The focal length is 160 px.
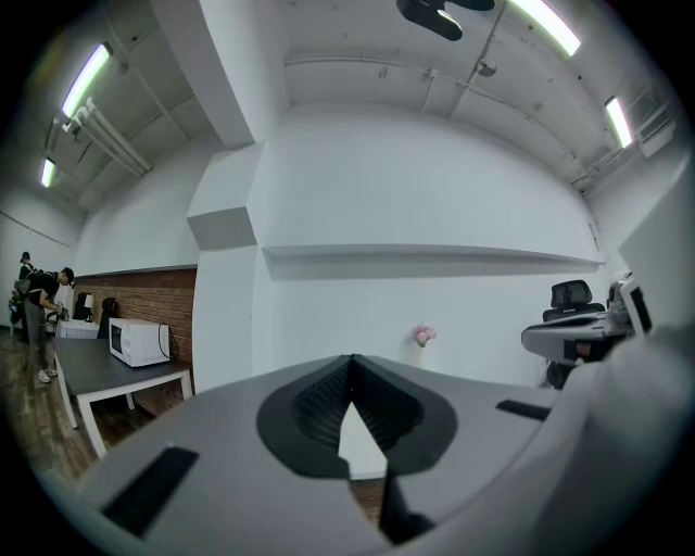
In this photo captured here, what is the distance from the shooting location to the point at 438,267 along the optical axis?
34.50 inches

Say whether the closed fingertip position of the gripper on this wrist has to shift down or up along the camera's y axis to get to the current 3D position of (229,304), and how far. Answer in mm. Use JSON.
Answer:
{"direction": "down", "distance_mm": 66}

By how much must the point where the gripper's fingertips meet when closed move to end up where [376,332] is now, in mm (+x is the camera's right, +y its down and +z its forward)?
(130, 223, 690)

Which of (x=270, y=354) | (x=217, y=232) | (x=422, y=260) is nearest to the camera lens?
(x=217, y=232)

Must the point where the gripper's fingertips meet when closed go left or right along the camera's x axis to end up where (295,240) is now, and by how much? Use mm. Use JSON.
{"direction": "left", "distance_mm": 256}

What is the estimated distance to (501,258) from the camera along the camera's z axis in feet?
2.95

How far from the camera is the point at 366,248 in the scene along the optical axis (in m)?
0.79

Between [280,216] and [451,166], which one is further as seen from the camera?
[451,166]

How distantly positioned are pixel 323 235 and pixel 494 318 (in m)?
1.14

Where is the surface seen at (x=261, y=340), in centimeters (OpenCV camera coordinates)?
(-41.5, 29.4, 69.4)

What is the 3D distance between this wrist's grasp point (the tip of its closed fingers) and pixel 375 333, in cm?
73.7

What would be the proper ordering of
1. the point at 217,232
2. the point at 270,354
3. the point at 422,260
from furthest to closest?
the point at 422,260 > the point at 270,354 > the point at 217,232

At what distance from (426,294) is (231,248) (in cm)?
104.0

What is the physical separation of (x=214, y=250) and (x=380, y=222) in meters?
0.86

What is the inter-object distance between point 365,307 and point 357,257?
270mm

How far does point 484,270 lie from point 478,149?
110.2 centimetres

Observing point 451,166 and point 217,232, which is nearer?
point 217,232

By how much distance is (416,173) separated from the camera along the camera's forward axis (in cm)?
84.9

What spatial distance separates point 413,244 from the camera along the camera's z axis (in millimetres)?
762

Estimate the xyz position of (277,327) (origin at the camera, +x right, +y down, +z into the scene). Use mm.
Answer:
(-373, 256, 796)

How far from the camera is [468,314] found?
0.82 metres

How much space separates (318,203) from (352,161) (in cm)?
36.8

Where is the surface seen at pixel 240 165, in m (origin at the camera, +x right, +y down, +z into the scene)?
(-0.554, -0.578, 0.647)

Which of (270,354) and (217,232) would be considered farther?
(270,354)

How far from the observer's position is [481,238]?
30.45 inches

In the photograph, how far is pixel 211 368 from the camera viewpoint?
1.893 ft

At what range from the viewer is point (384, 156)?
869 millimetres
